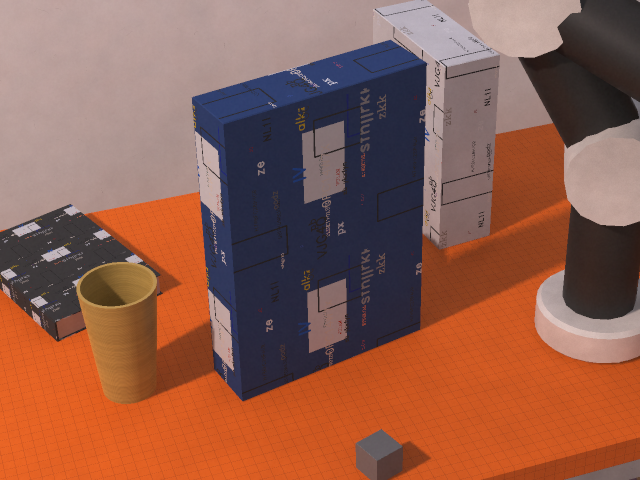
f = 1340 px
The distance separating the point at <145, 389> and the box at pixel <450, 118> is roughly 1.3 ft.
The distance separating the cube at pixel <379, 456> and the point at <512, 139> is roughly 1.9 ft.
The distance separating the point at <477, 86> and the point at <114, 360> is roughly 1.4 ft.
The distance separating the point at <582, 313> and the cup at pixel <122, 328> is roughly 1.4 ft.
The distance separating the point at <120, 260> and the point at <410, 125> is roughly 1.2 ft.
